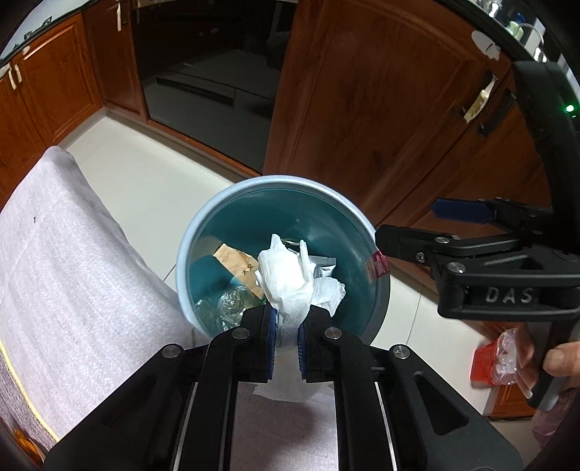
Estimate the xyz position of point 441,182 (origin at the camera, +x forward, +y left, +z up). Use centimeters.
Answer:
(38.0, -34.0, 11.5)

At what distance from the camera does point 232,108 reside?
51.7 centimetres

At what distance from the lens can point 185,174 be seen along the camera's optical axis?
2.560ft

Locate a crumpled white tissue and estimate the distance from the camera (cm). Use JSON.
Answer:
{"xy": [286, 275], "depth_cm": 10.2}

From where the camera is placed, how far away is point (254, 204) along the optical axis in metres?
0.29

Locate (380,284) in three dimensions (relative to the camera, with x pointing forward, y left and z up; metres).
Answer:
(0.239, -0.114, -0.057)

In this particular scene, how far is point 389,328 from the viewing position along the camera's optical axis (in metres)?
0.66

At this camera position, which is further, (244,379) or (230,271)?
(230,271)

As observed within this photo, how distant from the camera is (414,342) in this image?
2.113ft

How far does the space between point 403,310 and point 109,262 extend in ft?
2.75

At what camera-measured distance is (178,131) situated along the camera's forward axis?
0.72 meters

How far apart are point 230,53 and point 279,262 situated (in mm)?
521

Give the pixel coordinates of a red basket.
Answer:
[488, 365]

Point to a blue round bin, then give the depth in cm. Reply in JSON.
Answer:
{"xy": [202, 224], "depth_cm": 23.6}

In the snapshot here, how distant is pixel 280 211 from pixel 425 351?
0.79 metres

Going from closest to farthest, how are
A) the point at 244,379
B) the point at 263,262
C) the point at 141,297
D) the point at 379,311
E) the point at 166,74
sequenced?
the point at 244,379 < the point at 263,262 < the point at 141,297 < the point at 379,311 < the point at 166,74

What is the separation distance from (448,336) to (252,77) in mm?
1122

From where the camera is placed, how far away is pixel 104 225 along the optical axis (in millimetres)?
176

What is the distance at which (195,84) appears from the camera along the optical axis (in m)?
0.49

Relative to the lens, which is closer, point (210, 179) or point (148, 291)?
point (148, 291)

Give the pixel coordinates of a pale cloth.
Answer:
[61, 254]
